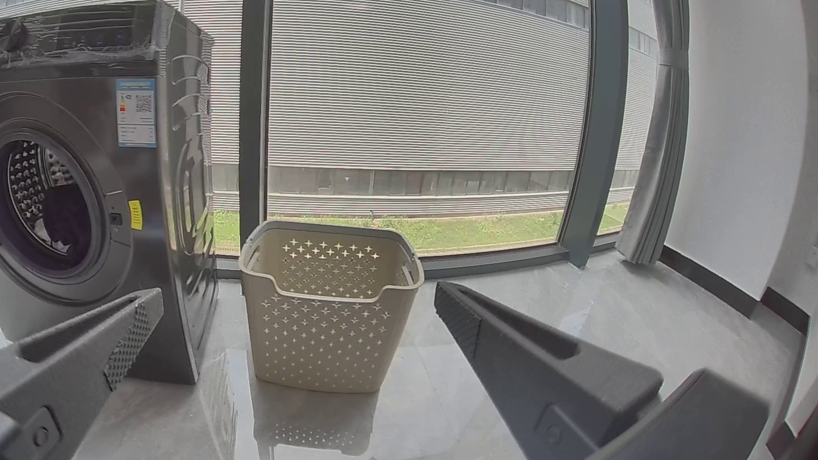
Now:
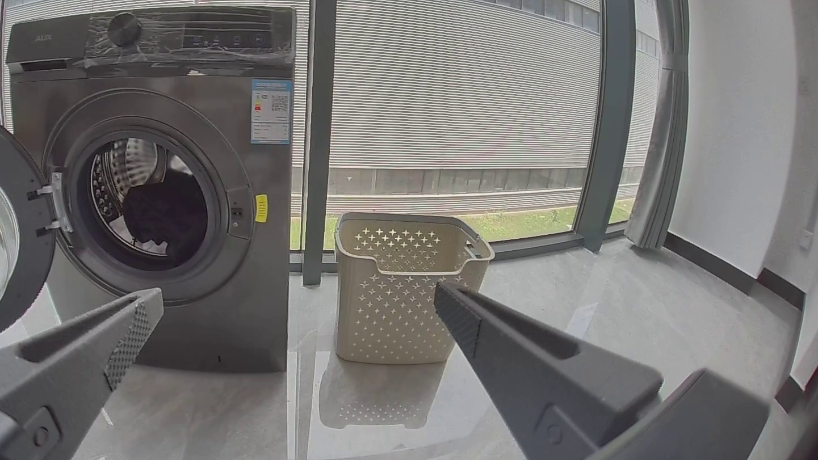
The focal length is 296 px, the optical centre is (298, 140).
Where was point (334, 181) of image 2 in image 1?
[276, 185]
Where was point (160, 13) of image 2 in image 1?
[42, 17]
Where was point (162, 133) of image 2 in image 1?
[47, 135]
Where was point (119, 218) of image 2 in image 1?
[41, 218]
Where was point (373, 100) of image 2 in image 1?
[317, 99]
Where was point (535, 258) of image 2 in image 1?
[510, 274]
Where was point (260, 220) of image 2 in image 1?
[136, 227]
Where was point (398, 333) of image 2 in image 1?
[313, 359]
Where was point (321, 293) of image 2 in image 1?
hidden
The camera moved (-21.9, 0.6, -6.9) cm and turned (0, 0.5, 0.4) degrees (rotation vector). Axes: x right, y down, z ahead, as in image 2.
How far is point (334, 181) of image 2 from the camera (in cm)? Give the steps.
Match in image 1: (276, 185)
Lens distortion: small
Without the rotation = (276, 185) rotated by (0, -0.5, -0.4) degrees = (274, 185)
Disparity in x = 274 − 334 = -60 px
Pixels from centre = 274 − 298 = -24 px
Depth = (focal length × move right − pixels from centre × move ahead) ÷ disparity = (296 × (-21.9) − (-24) × (-6.9)) ÷ (-60) = (-6482.4 − 165.6) ÷ (-60) = -6648 ÷ (-60) = 110.8 cm
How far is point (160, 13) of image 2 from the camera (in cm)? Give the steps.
Match in image 1: (42, 17)
Lens distortion: too large to triangulate
Depth ≈ 46.4 cm
